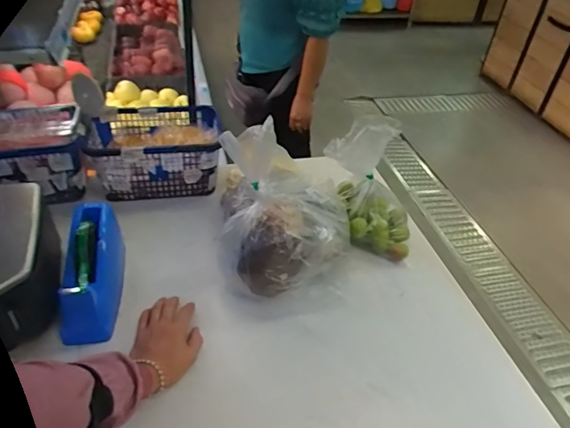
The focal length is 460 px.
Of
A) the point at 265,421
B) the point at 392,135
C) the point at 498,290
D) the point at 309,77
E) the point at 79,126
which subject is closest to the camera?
the point at 265,421

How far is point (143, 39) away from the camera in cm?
241.4

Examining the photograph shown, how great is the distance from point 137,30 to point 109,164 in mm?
1834

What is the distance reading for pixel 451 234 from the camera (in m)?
2.38

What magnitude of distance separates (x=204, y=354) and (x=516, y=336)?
164.1cm

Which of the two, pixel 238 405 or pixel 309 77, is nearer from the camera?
pixel 238 405

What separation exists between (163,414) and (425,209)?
7.236 feet

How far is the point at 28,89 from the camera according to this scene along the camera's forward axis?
1181 millimetres

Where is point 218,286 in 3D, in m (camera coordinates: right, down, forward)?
(-0.112, 0.123, 0.775)

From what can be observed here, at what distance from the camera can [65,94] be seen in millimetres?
1195

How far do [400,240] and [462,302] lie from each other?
157mm

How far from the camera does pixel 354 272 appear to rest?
831mm

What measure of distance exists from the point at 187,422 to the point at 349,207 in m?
0.48

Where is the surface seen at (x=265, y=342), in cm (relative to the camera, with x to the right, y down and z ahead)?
(-3.1, 20.0, 71.8)

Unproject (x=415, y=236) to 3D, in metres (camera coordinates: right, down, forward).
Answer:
(0.253, 0.043, 0.891)

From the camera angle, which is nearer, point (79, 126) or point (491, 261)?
point (79, 126)

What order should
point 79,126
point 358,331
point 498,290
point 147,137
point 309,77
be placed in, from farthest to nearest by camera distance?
point 498,290
point 309,77
point 147,137
point 79,126
point 358,331

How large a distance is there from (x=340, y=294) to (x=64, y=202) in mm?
575

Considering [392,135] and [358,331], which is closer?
[358,331]

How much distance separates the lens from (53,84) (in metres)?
1.18

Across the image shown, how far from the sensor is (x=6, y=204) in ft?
2.34

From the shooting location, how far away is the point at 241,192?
821mm

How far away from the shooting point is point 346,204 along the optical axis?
0.90 metres
